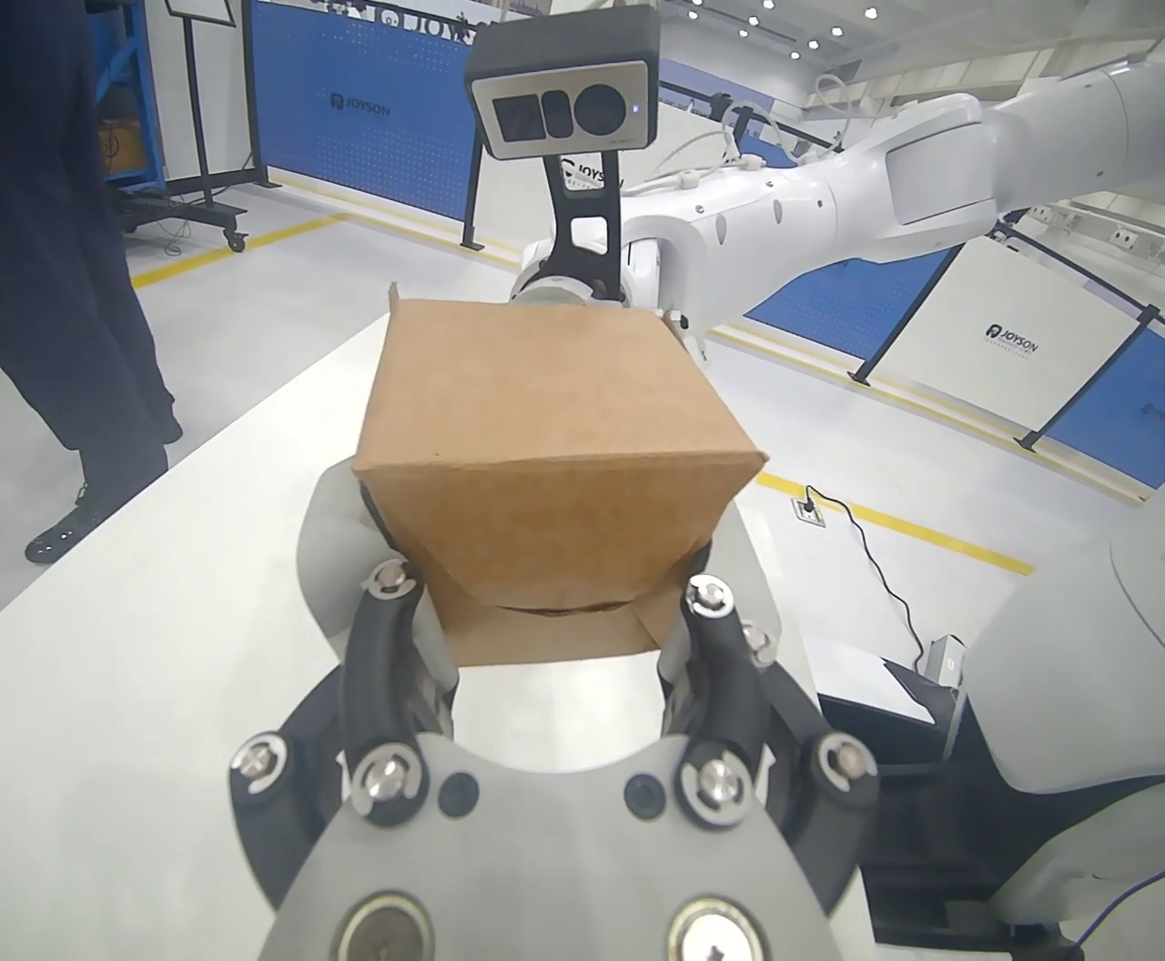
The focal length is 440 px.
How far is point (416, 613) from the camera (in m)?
0.089
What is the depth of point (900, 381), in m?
3.067
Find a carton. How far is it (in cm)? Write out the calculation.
Position in the image: (537, 401)
Opposite edges: (355, 471), (727, 502)
Span in pixels = √((727 - 355)² + (502 - 471)²) = 373 px
Actual span ≈ 7.4 cm
Depth = focal length · actual span / span in pixels = 440 · 7.4 / 373 = 8.7 cm
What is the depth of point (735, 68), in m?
3.957
